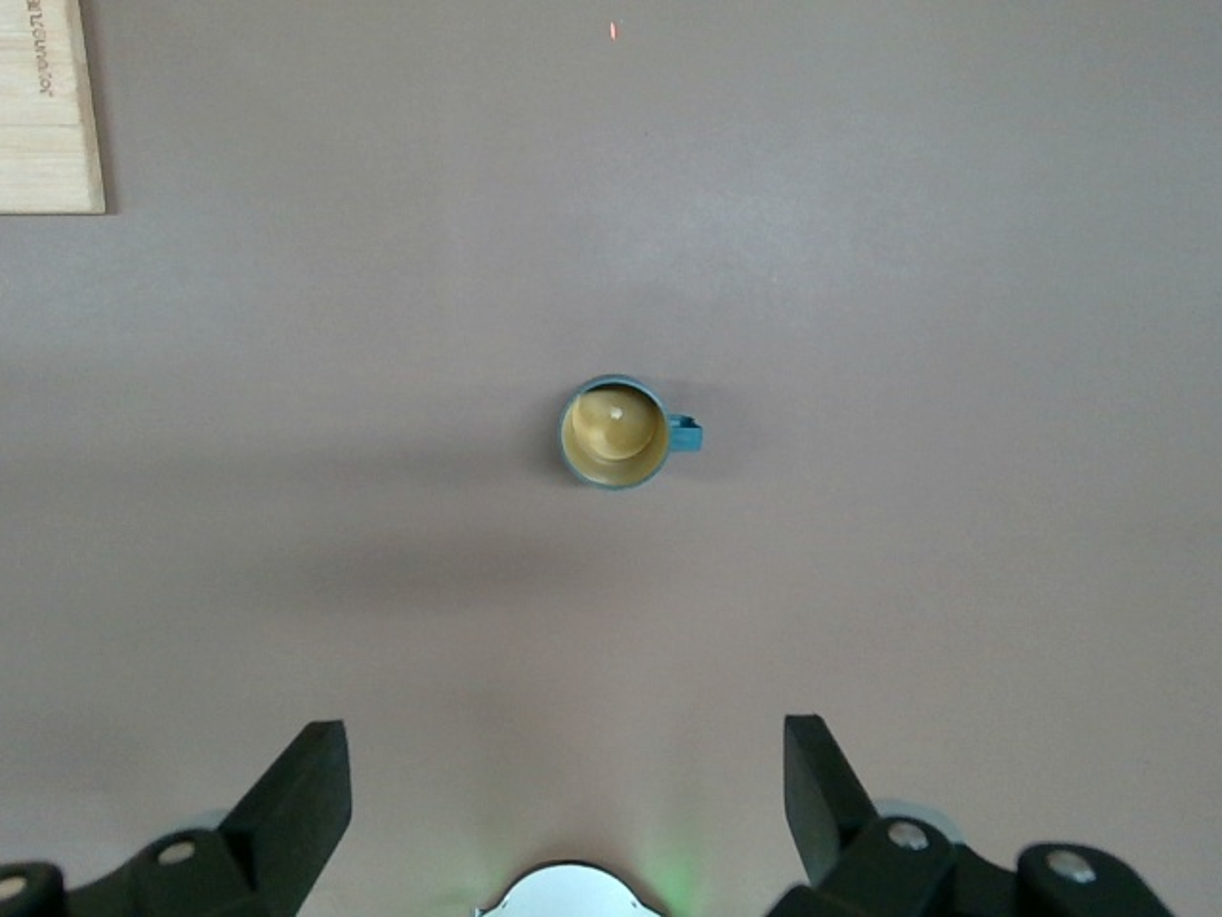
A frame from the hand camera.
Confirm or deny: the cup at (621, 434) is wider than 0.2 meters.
no
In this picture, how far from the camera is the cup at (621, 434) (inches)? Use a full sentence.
The camera is separated from the cup at (621, 434) by 24.1 inches.
